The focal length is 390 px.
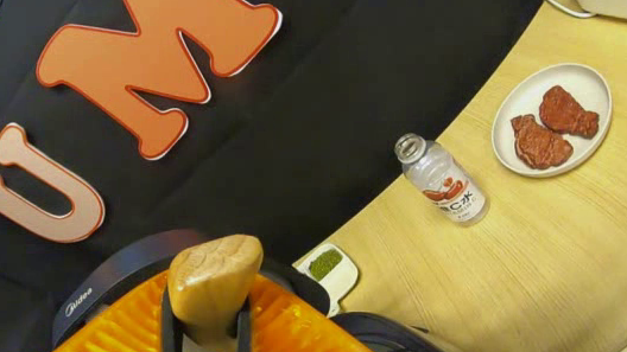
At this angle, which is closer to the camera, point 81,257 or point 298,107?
point 298,107

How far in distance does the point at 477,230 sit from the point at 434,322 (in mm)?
163

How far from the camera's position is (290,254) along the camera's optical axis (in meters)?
0.863

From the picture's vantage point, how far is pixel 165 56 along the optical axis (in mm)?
569

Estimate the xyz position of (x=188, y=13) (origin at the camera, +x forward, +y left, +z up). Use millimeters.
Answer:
(541, 196, 300)

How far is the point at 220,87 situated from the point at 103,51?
0.218 m

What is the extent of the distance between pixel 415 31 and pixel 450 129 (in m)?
0.232

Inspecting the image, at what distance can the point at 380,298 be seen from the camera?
60.5cm

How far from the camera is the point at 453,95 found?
2.401 feet

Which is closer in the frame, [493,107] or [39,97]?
[39,97]

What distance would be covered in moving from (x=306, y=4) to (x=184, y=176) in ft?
1.400

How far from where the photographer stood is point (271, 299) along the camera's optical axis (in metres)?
0.123

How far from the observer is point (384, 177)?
0.796m

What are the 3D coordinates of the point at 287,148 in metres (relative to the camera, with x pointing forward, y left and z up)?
(0.715, 0.048, 0.058)

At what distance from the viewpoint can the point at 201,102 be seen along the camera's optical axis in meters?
0.630

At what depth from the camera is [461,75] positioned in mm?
714

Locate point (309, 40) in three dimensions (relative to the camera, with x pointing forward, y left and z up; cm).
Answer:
(61.6, -0.1, 25.9)

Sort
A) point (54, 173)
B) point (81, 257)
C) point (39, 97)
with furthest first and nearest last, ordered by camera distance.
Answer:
point (81, 257)
point (54, 173)
point (39, 97)

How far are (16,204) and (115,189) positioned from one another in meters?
0.283

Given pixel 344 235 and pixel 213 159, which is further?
pixel 344 235

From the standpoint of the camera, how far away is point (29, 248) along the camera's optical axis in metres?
0.753

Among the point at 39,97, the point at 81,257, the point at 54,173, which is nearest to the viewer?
the point at 39,97
